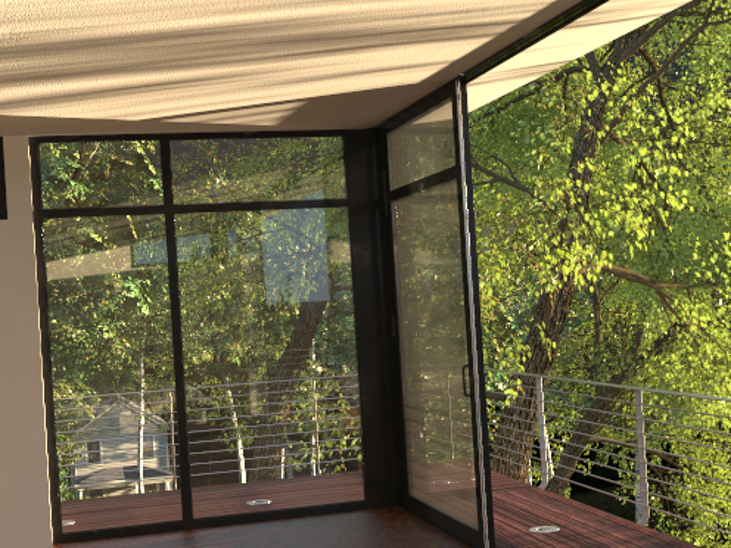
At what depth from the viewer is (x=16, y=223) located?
26.3ft

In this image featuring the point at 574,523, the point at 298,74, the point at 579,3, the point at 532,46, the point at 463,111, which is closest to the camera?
the point at 579,3

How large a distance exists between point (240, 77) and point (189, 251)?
3191 mm

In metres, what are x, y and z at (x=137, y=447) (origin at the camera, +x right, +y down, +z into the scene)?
(-1.40, 1.07, 8.24)

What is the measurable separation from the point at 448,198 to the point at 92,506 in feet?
9.91

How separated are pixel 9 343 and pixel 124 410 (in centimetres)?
79

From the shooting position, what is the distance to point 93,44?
4.04 m

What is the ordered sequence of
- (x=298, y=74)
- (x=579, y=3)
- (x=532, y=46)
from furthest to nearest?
(x=532, y=46) → (x=298, y=74) → (x=579, y=3)

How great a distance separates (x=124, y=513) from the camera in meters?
8.22

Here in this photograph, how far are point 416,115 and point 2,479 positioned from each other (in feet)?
10.7

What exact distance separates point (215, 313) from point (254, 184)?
0.85 m

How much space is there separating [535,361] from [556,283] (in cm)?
194

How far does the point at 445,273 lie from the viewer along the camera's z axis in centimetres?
718

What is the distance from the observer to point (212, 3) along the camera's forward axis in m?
3.78

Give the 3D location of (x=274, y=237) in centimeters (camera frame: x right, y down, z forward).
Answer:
(-57, -23, 847)

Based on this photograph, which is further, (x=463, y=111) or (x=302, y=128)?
(x=302, y=128)

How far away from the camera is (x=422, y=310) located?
7717 millimetres

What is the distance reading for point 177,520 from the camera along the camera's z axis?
8.28 meters

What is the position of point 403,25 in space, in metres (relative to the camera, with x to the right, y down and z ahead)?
(0.14, -0.91, 4.81)

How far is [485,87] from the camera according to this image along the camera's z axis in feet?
25.1

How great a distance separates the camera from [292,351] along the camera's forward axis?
8465 mm

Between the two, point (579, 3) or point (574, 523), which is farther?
point (574, 523)

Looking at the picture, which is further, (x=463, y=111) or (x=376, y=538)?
(x=376, y=538)
